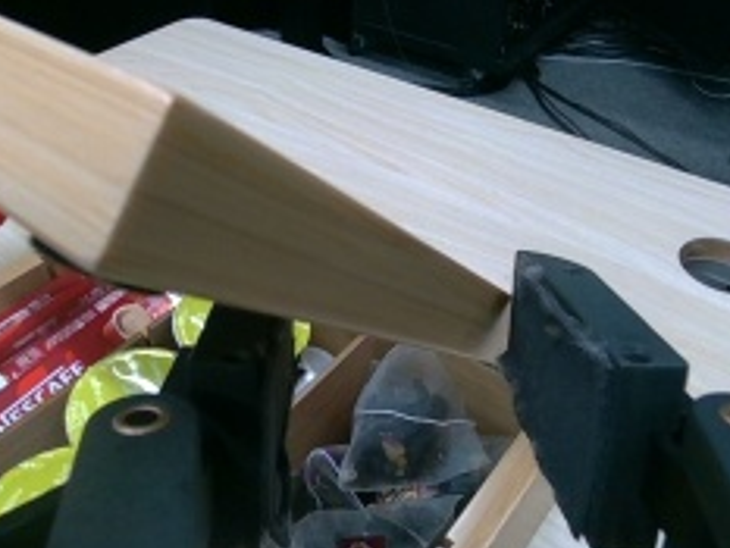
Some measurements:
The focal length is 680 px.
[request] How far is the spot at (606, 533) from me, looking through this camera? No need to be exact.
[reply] 80 mm
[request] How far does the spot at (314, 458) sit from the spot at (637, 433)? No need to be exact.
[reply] 175 mm
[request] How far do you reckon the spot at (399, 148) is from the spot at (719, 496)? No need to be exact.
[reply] 452 mm
